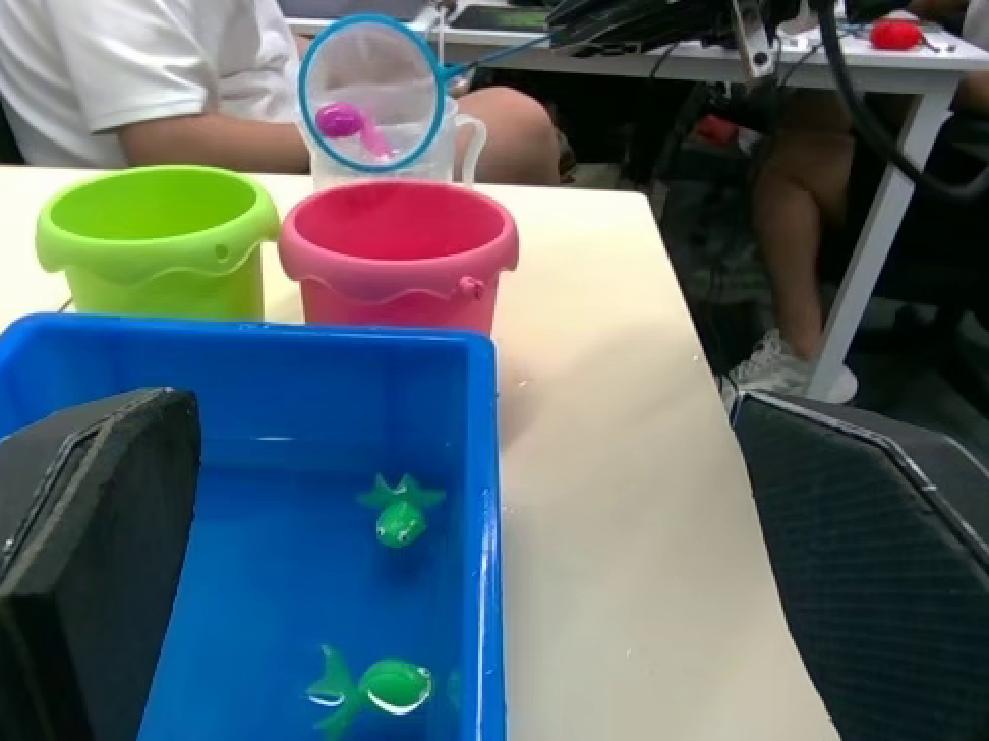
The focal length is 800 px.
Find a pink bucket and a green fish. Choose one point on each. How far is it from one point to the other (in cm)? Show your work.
Pink bucket: pixel (438, 269), depth ≈ 34.0 cm
Green fish: pixel (393, 687), depth ≈ 24.8 cm
Gap across the image ≈ 15.1 cm
Depth gap = 34.0 − 24.8 = 9.2 cm
Straight-line distance = √(gap across the image² + depth gap²) = √(15.1² + 9.2²) = 17.7 cm
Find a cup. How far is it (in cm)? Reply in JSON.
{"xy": [139, 212], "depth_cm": 43.8}
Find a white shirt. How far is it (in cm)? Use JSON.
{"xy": [98, 45], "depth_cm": 81.9}
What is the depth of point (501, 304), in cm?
51.9
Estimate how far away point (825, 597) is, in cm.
7.9
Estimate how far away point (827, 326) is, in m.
1.37
